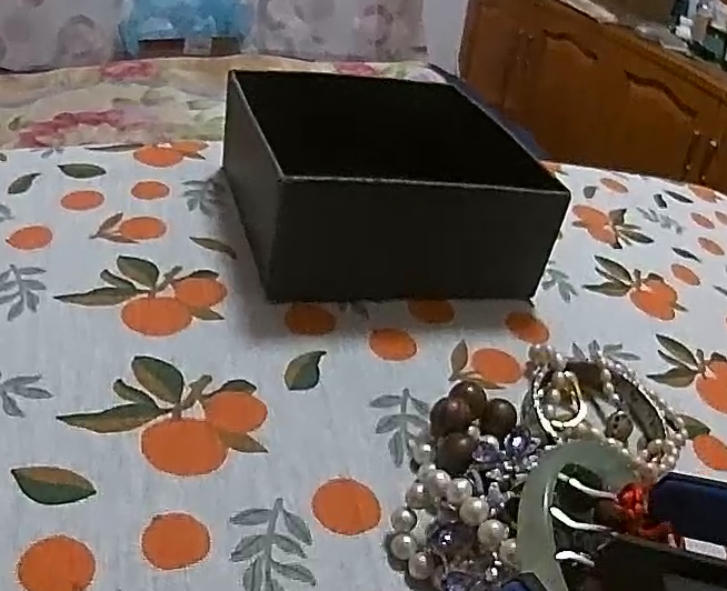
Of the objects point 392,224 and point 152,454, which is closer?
point 152,454

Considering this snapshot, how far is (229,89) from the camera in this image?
324mm

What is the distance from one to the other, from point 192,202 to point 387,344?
12.9 cm

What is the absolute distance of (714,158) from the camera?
4.694 ft

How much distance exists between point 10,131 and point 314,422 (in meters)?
1.072

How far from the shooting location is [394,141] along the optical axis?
377mm

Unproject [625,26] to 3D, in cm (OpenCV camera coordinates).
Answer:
(74.9, -74.9, 169.8)

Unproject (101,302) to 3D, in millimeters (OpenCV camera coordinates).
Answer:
(-102, 2, 256)

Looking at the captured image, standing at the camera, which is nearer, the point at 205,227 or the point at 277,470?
the point at 277,470

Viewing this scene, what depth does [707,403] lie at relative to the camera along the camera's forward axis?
0.283 metres

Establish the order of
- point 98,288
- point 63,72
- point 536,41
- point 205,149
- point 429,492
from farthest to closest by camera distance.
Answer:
point 536,41
point 63,72
point 205,149
point 98,288
point 429,492

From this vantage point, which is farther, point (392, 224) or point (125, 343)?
point (392, 224)

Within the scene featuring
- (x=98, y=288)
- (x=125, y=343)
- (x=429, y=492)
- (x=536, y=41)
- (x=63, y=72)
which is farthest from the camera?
(x=536, y=41)

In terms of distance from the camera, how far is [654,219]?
43.2cm

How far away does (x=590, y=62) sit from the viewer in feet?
5.838

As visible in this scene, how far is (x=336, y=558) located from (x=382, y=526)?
0.063 feet

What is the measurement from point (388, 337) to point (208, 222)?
0.351ft

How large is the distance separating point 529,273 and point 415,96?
0.127m

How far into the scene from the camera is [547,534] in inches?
6.51

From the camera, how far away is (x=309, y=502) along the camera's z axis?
198 millimetres

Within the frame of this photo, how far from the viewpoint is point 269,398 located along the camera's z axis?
0.759 ft

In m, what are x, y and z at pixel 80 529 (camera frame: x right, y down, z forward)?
(-0.078, 0.065, 0.172)

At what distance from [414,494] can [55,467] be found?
0.110 metres
